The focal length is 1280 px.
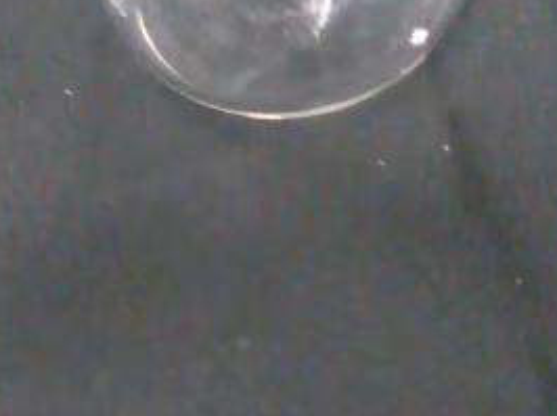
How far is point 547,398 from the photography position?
191 mm

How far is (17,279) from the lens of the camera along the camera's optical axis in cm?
20.3

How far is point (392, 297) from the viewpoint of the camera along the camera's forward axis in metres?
0.20

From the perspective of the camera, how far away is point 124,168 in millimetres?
210

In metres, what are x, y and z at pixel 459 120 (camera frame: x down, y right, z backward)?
(-0.014, 0.029, -0.211)

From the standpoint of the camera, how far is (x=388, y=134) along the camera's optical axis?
21.0 centimetres

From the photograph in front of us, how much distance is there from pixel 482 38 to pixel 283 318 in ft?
0.19

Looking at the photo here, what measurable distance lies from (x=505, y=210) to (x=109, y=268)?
0.06m

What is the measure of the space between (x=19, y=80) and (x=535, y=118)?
3.37 inches

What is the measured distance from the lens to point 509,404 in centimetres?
19.1

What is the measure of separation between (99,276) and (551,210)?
0.07 metres

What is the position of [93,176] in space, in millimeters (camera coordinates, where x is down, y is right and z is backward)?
(-5, -31, -210)

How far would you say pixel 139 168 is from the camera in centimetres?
21.0

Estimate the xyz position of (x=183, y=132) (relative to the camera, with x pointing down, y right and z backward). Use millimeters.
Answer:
(-13, -16, -213)

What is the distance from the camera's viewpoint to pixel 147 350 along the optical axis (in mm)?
197

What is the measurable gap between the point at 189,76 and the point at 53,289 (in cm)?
4.1

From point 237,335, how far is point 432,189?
3.9 cm

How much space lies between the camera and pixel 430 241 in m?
0.20
